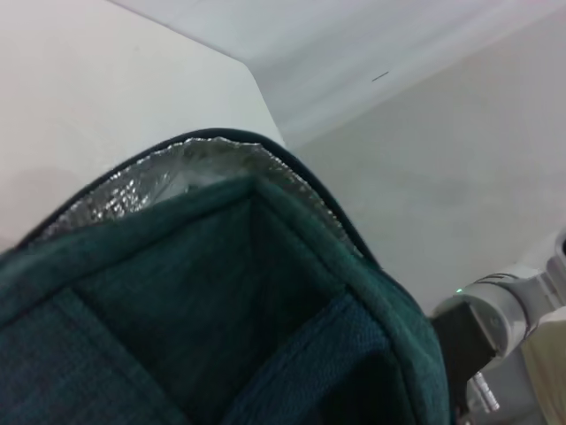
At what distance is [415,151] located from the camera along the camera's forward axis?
1.490 m

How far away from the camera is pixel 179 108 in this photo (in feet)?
1.810

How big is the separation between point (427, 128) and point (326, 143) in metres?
0.275

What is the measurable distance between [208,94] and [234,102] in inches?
3.07

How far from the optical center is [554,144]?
1.447 metres

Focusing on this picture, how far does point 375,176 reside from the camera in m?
1.520

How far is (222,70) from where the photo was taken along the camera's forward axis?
0.729 m

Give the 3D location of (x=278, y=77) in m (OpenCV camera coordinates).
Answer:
(0.002, -0.238, 0.931)

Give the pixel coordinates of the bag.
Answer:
(220, 310)

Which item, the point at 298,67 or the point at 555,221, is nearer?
the point at 298,67

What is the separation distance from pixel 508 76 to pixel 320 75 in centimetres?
66.0

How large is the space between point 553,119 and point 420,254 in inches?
19.68

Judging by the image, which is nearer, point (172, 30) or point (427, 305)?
point (172, 30)

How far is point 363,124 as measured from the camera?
58.46 inches

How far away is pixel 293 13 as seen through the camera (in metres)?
0.715

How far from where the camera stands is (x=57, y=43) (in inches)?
16.26

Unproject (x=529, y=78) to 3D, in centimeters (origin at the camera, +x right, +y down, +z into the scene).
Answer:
(65.2, -35.4, 140.9)

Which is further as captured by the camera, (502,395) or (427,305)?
(427,305)
